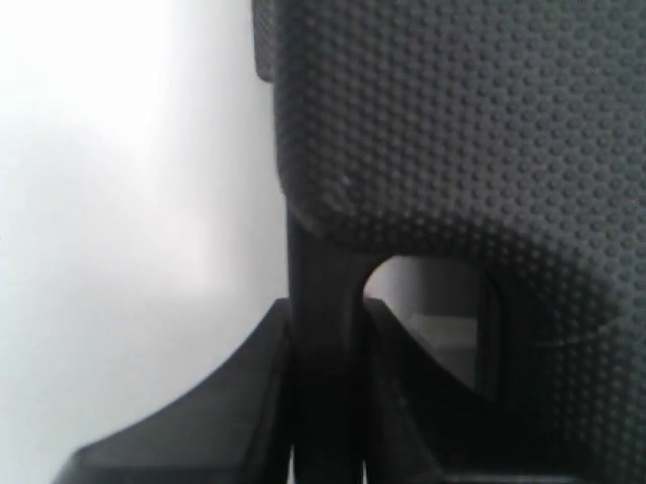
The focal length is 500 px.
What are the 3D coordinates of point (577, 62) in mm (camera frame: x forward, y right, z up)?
(69, 35, 22)

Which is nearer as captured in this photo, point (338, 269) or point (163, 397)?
point (338, 269)

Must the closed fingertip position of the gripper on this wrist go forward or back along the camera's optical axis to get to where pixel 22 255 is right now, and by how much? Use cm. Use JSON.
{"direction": "forward", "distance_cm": 1.9}

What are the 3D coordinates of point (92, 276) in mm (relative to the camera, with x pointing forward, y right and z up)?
(139, -64, -15)

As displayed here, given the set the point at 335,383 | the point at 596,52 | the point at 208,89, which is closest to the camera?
the point at 596,52

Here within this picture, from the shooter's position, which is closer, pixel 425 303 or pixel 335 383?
pixel 335 383

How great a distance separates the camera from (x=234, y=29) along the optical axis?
0.121 m

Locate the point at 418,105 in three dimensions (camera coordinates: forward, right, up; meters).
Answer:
(0.070, 0.013, 0.016)

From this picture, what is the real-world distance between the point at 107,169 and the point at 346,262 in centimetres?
7.8

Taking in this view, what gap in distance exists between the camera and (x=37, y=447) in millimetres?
152

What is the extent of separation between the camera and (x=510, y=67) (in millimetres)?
69

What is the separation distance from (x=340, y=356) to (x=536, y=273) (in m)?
0.038

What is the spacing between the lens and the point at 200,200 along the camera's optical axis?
0.131 metres

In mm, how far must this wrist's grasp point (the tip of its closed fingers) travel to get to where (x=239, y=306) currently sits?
31

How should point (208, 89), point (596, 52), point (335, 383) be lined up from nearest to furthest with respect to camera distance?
point (596, 52) → point (335, 383) → point (208, 89)

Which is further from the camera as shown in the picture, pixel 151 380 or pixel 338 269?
pixel 151 380

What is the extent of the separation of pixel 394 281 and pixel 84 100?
9.5 centimetres

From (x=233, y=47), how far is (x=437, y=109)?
0.070m

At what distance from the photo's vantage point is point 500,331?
8.0cm

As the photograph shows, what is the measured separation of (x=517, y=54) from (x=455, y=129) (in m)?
0.013

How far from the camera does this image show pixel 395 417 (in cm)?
6.8

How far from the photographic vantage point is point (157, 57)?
12.4cm

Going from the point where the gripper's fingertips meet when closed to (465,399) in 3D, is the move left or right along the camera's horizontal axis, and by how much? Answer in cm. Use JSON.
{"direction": "right", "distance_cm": 1.9}

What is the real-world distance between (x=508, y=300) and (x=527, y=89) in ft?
0.103

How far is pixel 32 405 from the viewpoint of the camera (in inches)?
5.89

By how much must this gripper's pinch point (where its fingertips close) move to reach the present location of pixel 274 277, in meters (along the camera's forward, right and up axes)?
(0.013, -0.014, 0.018)

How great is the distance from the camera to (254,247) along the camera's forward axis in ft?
0.434
